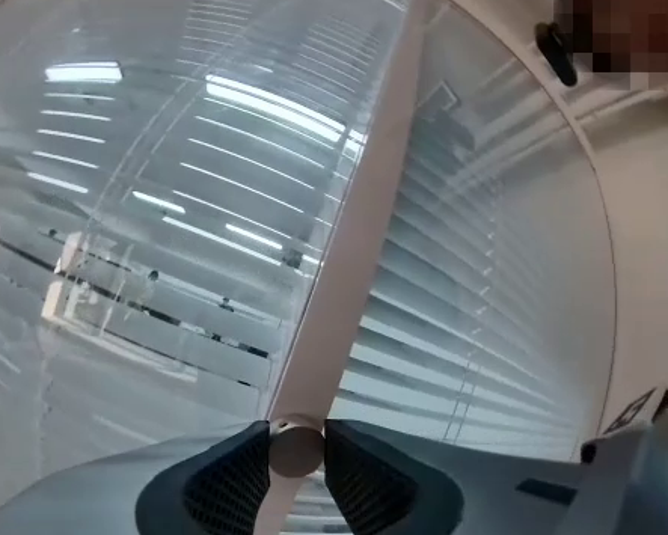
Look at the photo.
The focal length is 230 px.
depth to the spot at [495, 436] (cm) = 19.2
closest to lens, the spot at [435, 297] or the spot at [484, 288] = spot at [435, 297]
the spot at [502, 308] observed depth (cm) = 22.3
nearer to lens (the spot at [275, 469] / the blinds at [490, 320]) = spot at [275, 469]
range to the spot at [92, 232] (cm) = 10.0
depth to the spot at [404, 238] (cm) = 17.9
